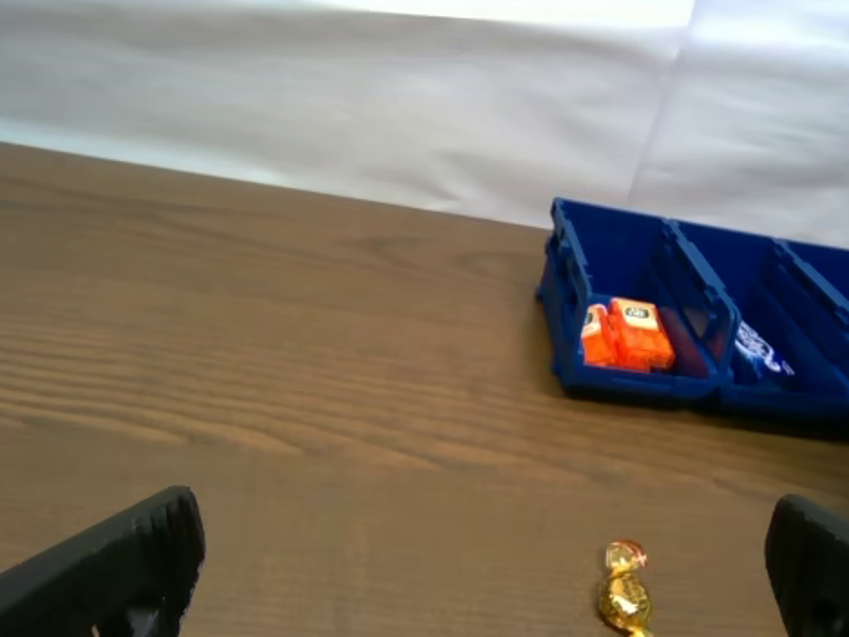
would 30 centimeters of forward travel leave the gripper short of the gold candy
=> no
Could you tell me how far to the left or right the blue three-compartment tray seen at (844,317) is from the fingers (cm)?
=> right by 23.5 centimeters
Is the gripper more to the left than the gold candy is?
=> yes
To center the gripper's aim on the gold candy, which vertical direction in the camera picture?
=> down
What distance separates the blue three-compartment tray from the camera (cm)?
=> 39.8 centimeters
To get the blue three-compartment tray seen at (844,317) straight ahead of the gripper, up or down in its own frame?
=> down
